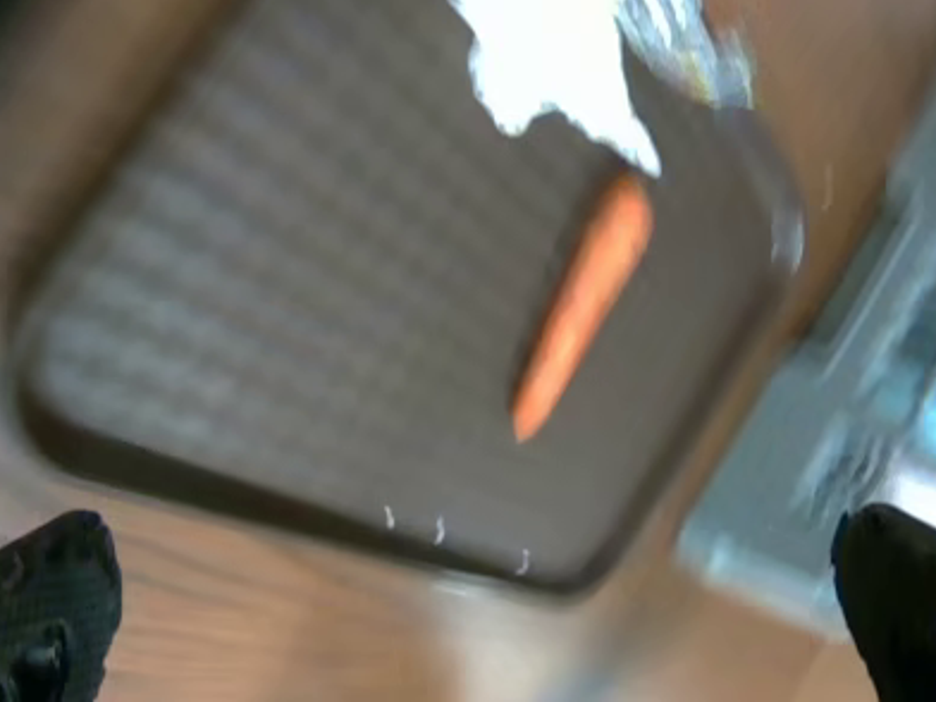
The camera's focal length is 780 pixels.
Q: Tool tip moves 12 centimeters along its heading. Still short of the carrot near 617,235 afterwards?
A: Yep
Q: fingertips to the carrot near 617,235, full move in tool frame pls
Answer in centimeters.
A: In the gripper's frame, the offset from the fingertips to the carrot near 617,235 is 6.9 centimeters to the right, 7.4 centimeters down and 27.0 centimeters forward.
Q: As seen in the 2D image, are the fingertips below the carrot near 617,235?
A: Yep.
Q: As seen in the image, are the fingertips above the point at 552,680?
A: Yep.
